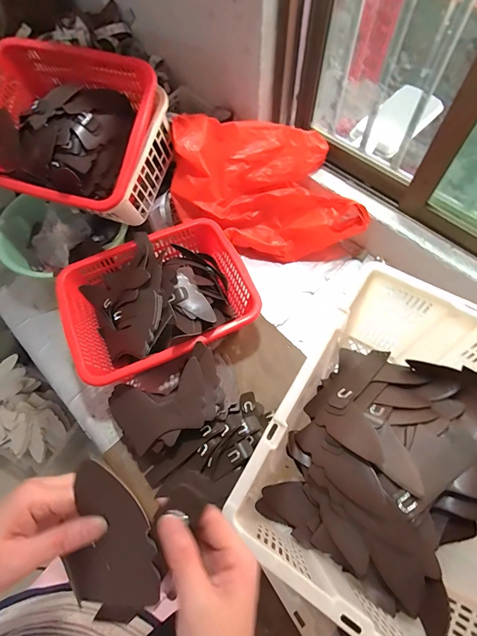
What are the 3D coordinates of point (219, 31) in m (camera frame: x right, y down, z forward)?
(-0.048, -0.712, 0.840)

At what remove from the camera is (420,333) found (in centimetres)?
51.7

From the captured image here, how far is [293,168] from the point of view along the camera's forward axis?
85.1 cm

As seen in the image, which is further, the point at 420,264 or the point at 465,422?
the point at 420,264

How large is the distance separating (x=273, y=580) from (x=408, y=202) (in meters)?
0.779

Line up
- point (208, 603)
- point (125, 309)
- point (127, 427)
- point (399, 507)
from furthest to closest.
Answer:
point (125, 309) → point (127, 427) → point (399, 507) → point (208, 603)

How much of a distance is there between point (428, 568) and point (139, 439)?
484 millimetres

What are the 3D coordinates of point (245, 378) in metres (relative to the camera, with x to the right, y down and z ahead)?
(0.016, 0.134, 0.753)

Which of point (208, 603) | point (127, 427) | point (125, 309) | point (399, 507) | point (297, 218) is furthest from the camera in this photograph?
point (297, 218)

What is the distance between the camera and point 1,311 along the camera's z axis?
2.808ft

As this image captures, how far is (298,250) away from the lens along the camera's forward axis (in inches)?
33.99

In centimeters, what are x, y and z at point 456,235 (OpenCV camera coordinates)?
(49.1, -18.6, 76.1)

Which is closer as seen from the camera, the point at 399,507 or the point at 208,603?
the point at 208,603

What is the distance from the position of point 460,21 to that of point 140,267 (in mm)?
746

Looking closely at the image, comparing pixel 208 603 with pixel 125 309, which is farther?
pixel 125 309

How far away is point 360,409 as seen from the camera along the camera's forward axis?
0.489 m

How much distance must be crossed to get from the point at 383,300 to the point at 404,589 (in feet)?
1.217

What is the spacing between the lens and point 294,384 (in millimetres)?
400

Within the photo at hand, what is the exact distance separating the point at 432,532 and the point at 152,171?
2.717 feet

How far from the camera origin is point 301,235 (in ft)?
2.769

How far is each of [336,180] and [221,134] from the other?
1.018 ft

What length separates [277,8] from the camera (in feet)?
2.346

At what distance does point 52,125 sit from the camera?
2.215 feet
